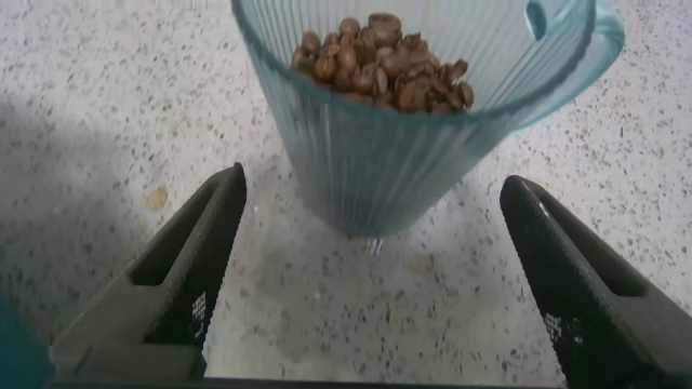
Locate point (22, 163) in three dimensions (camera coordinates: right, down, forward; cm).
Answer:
(-16.4, -1.8, 17.7)

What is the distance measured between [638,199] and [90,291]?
271mm

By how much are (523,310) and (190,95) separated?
203 millimetres

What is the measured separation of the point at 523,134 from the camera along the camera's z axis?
7.65 inches

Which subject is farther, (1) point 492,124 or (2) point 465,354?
(2) point 465,354

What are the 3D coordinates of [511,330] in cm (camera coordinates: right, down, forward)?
(7.5, 5.8, 15.4)

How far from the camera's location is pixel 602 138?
0.639 ft

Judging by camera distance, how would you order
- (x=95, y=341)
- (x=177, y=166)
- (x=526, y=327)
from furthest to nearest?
(x=177, y=166) > (x=526, y=327) > (x=95, y=341)

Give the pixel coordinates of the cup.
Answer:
(401, 119)

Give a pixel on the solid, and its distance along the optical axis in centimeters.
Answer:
[378, 59], 12.9 centimeters

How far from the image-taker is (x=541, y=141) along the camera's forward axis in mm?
193

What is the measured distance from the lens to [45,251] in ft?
0.527

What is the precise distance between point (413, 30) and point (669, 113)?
0.175m

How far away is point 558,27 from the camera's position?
0.289 feet

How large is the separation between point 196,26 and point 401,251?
0.185 meters

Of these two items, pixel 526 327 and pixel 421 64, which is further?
pixel 526 327

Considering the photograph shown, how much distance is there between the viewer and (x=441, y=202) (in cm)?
17.7

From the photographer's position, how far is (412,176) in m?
0.091

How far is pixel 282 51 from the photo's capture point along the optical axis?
0.116 metres
